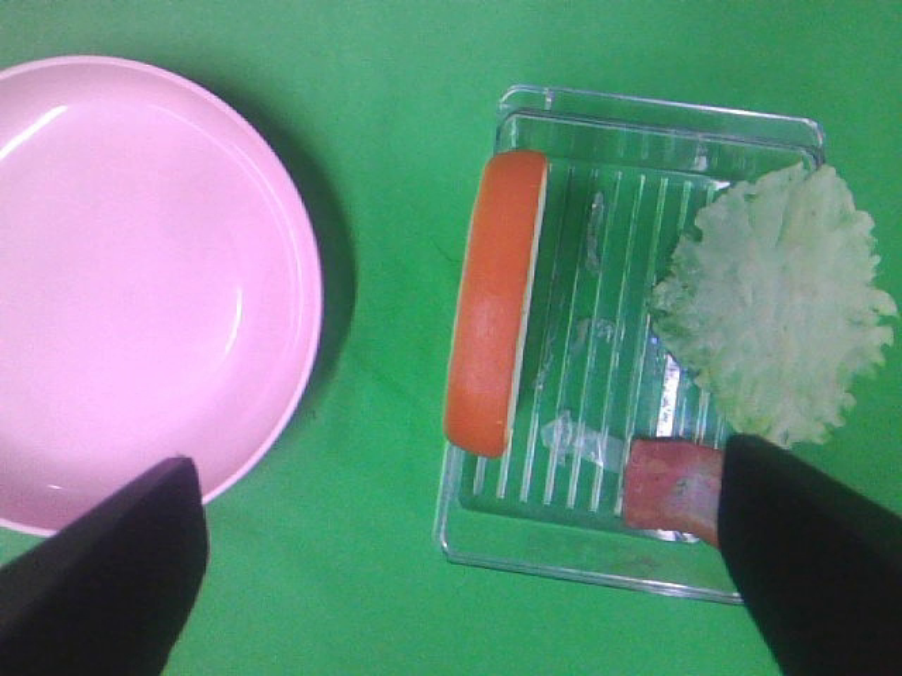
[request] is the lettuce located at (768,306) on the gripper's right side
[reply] Yep
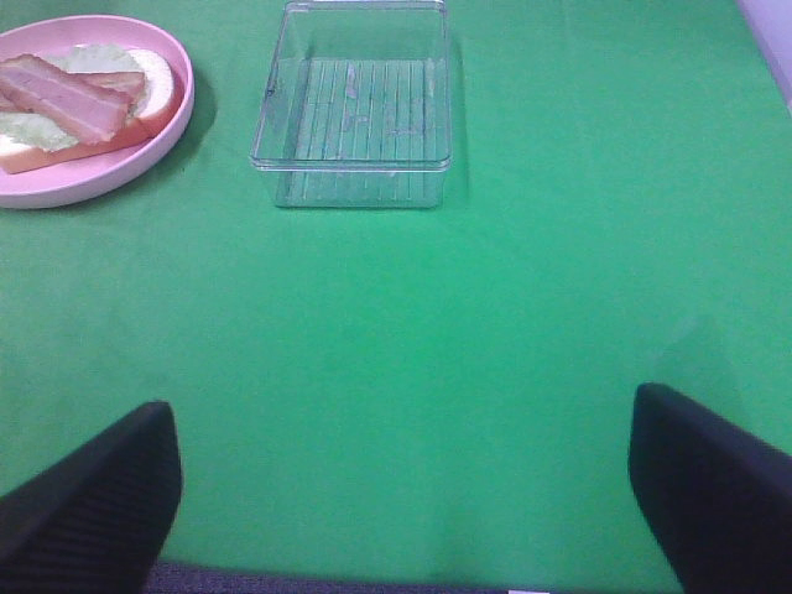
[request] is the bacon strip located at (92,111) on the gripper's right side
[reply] Nope
